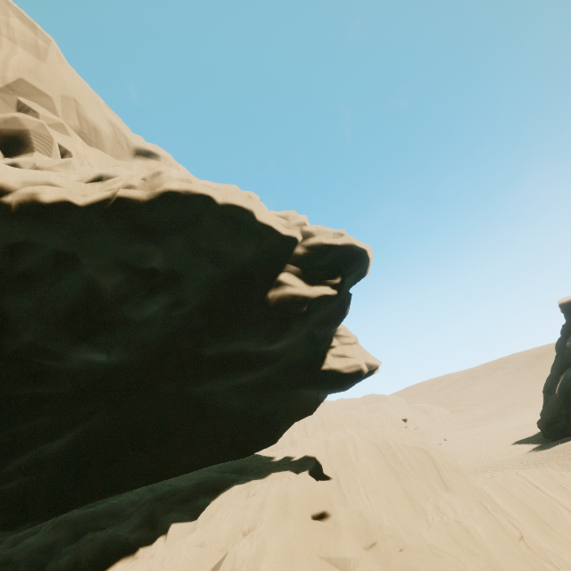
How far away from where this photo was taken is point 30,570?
822cm

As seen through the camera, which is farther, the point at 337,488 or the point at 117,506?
the point at 117,506

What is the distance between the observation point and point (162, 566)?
17.5ft

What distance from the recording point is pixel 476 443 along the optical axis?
4322cm

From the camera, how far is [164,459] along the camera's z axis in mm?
9750

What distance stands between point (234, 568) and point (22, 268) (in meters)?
7.52

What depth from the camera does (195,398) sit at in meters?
9.82

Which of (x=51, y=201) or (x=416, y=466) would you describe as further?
(x=416, y=466)

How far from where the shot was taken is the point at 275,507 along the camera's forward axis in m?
6.45

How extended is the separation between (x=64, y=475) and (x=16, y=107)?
68.1 ft

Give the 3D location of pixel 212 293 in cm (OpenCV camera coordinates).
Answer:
(-225, 23, 884)

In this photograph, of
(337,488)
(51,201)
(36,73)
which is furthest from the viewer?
(36,73)

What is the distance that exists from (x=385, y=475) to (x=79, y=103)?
30492mm

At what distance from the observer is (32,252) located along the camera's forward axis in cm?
650

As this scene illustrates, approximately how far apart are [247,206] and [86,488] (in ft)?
31.9

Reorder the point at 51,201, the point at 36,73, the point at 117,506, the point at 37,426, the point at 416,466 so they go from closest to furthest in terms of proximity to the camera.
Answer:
the point at 51,201 → the point at 37,426 → the point at 117,506 → the point at 416,466 → the point at 36,73

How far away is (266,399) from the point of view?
36.2ft

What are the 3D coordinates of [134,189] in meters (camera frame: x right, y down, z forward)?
(-3.56, -2.26, 6.71)

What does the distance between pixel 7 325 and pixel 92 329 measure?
5.72 ft

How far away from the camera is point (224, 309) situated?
8.85 meters

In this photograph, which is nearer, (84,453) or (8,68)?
(84,453)

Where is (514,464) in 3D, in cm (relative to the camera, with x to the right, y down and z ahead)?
(2110, 1650, 2633)

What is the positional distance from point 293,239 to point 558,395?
39.7 m
